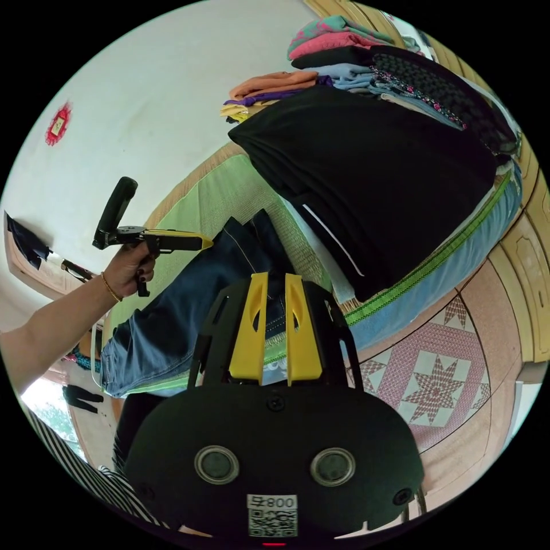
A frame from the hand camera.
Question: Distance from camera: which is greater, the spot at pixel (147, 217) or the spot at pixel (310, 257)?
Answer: the spot at pixel (147, 217)

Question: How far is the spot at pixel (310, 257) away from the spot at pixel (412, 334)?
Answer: about 1.075 m

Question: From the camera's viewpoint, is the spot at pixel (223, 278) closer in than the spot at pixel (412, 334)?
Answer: yep

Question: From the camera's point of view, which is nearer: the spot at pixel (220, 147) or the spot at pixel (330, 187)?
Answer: the spot at pixel (330, 187)

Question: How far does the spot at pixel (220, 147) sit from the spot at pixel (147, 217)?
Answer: about 1.015 m

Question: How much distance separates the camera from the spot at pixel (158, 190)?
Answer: about 1.092 m

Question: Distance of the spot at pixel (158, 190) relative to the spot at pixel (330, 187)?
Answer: about 1.627 m

